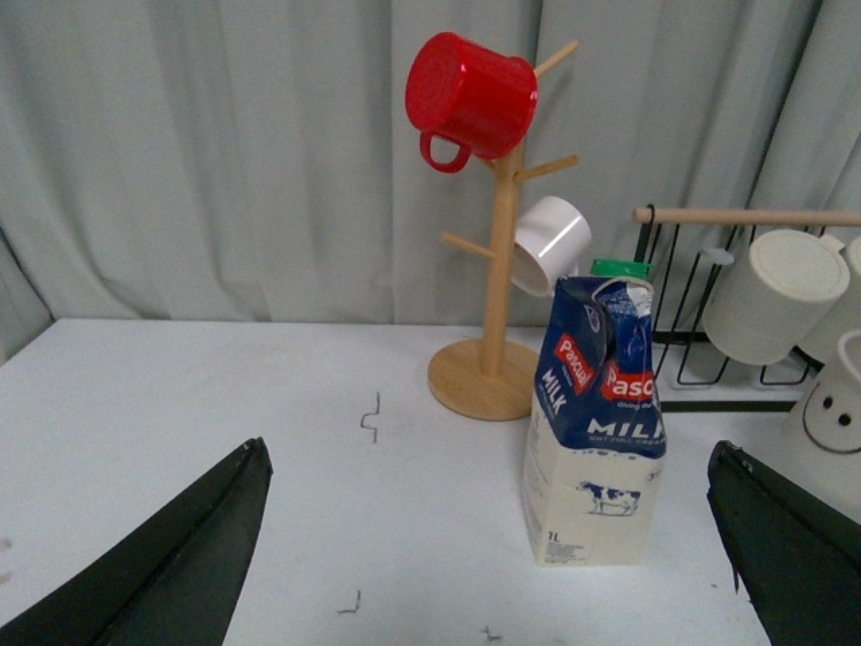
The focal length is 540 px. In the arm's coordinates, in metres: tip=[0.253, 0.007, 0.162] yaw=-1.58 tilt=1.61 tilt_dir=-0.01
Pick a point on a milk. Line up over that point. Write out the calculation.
Milk: at (599, 429)
Going straight down, the gripper lands: below the picture
Error right in the picture ≈ 0.091 m
Error up in the picture ≈ 0.160 m
Picture right, in the arm's axes = (cos(yaw), sin(yaw)) = (cos(-1.58), sin(-1.58)) = (-0.009, -1.000)
Picture up, in the arm's axes = (-sin(yaw), cos(yaw)) = (1.000, -0.009)
Move = error right × picture right + error up × picture up = 0.091 × (-0.009, -1.000) + 0.160 × (1.000, -0.009) = (0.159, -0.092) m
Goal = tip + move = (0.253, 0.007) + (0.159, -0.092) = (0.412, -0.085) m
Length of the move = √(0.159² + (-0.092)²) = 0.184 m
Lined up before the move (within 0.02 m)? 0.184 ≥ 0.02, so no
